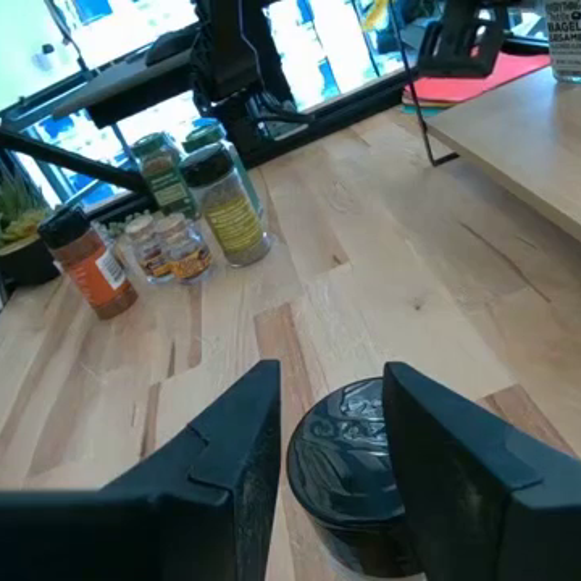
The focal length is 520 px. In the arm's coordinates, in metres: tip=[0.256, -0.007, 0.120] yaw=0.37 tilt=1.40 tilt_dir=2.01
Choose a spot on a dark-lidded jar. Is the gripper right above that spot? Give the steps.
Dark-lidded jar: pixel (87, 260)
Spot straight below the gripper: (368, 457)
Offset right in the image ≈ -0.230 m
Offset up in the image ≈ 0.336 m
Image right, in the arm's axes = (cos(yaw), sin(yaw)) = (cos(0.37), sin(0.37)) = (0.932, 0.362)
Image up, in the arm's axes = (-sin(yaw), cos(yaw)) = (-0.362, 0.932)
Move = offset right × image right + offset up × image up = -0.230 × (0.932, 0.362) + 0.336 × (-0.362, 0.932) = (-0.336, 0.230) m
Target = tip + move = (0.256, -0.007) + (-0.336, 0.230) = (-0.080, 0.223) m
Length of the move = √((-0.336)² + 0.230²) = 0.407 m
Lined up (within 0.02 m)? 0.407 ≥ 0.02, so no
